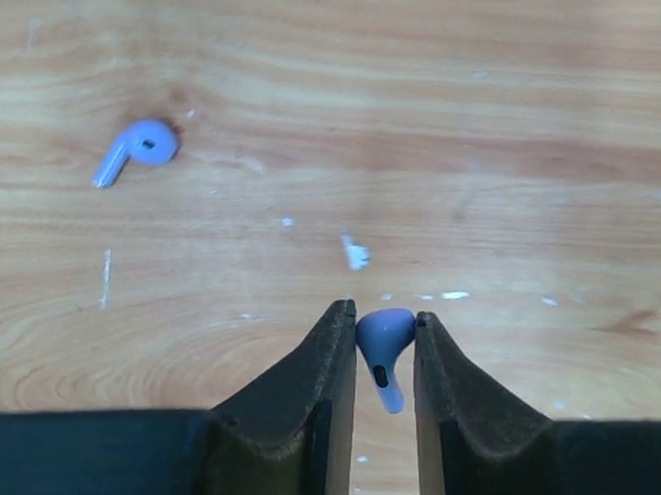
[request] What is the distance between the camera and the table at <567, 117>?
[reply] 8.0 inches
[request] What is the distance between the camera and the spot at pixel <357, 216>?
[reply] 8.4 inches
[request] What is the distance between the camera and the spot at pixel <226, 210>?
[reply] 8.4 inches
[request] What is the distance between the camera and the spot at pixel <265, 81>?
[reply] 8.1 inches
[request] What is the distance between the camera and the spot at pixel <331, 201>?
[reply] 8.4 inches
